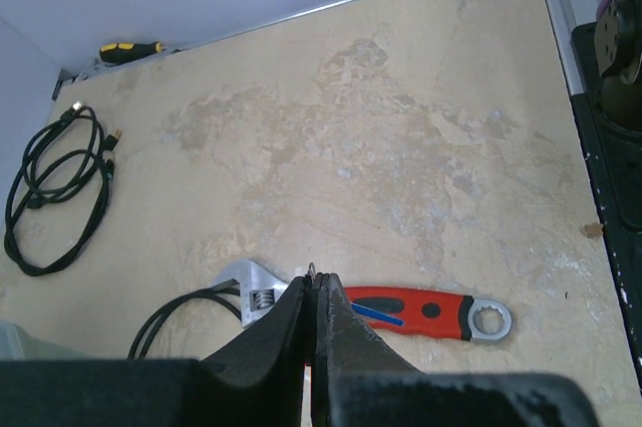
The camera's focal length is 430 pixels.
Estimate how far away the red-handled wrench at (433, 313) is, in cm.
31.2
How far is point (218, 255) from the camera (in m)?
0.429
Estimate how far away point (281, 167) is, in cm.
45.0
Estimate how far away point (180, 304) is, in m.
0.416
